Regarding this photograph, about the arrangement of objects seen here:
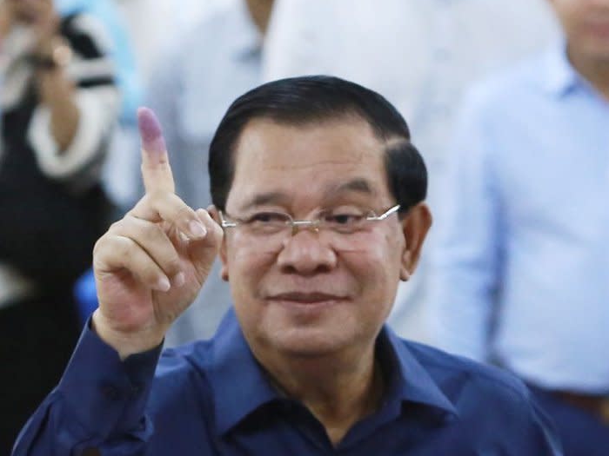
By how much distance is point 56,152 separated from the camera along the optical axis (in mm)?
9060

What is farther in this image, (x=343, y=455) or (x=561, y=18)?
(x=561, y=18)

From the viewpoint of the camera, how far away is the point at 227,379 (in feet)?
18.2

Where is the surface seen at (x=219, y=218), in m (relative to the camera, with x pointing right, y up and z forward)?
(-0.13, 0.02, 5.66)

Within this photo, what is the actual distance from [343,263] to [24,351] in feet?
12.7

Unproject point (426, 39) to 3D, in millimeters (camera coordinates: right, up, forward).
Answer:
(297, 459, 8704)

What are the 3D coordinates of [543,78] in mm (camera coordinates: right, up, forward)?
(565, 354, 8486)

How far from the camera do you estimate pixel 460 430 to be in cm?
568

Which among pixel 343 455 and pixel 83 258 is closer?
pixel 343 455

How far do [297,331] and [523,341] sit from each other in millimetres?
2898

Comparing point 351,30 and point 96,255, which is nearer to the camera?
point 96,255

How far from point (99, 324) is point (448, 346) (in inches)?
142

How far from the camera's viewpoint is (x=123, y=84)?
972cm

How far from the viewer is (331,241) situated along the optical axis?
5.46 meters

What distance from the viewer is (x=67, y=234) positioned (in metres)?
9.13

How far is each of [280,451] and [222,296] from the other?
3270 mm

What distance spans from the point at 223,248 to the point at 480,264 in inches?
112

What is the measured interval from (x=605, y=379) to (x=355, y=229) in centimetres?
259

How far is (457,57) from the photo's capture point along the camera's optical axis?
29.0 feet

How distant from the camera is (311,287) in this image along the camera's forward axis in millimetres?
5414

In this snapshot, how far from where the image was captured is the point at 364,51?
28.1ft
